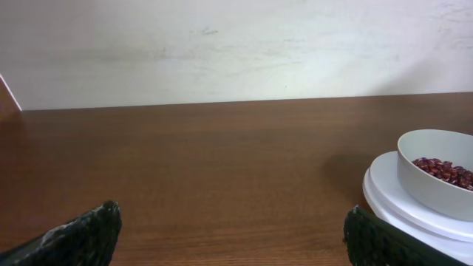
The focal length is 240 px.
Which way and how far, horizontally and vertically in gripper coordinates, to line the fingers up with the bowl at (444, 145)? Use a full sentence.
Move the gripper 10 in to the right and 3 in down.
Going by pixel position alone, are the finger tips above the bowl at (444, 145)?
No.
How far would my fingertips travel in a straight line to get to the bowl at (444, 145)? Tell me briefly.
I estimate 13 in.
